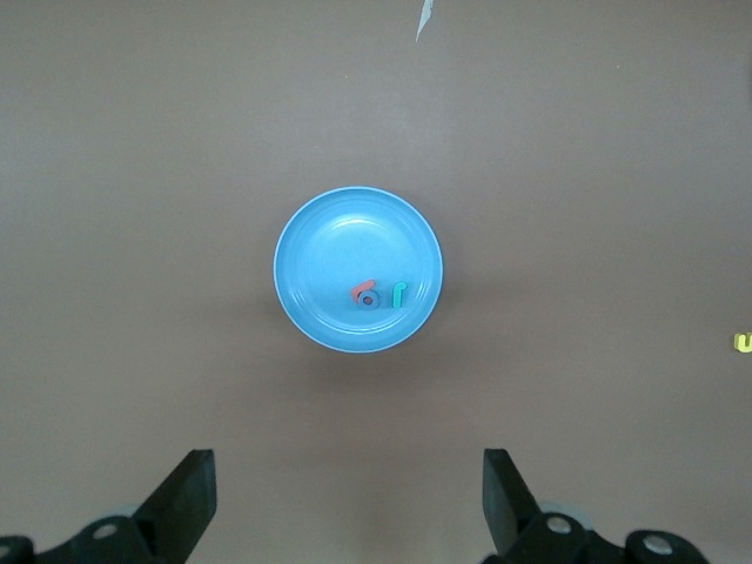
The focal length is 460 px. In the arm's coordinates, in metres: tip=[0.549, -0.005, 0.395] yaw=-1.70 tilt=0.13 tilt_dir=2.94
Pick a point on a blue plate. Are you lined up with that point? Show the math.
Blue plate: at (358, 269)
Spot straight below the gripper: (373, 267)
Error right in the image ≈ -0.018 m
Error up in the image ≈ -0.002 m
Image right, in the arm's axes = (cos(yaw), sin(yaw)) = (cos(-1.70), sin(-1.70)) = (-0.129, -0.992)
Image up, in the arm's axes = (-sin(yaw), cos(yaw)) = (0.992, -0.129)
Move = error right × image right + error up × image up = -0.018 × (-0.129, -0.992) + (-0.002) × (0.992, -0.129) = (0.000, 0.018) m
New position = tip + move = (0.549, -0.005) + (0.000, 0.018) = (0.549, 0.013) m
Distance to move = √(0.000² + 0.018²) = 0.018 m
Lined up (within 0.02 m)? 0.018 < 0.02, so yes
